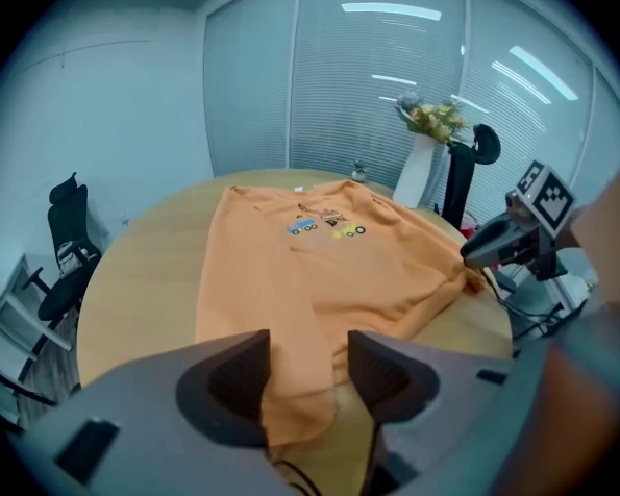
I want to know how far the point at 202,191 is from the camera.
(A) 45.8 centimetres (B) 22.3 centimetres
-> A
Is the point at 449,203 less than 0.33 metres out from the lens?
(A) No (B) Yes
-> A
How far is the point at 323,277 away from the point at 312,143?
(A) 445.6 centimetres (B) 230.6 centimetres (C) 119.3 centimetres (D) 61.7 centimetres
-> C
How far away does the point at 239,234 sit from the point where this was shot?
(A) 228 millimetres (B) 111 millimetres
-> A
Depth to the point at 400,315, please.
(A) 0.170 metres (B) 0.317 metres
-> A
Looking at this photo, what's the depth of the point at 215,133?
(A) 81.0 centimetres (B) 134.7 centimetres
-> B
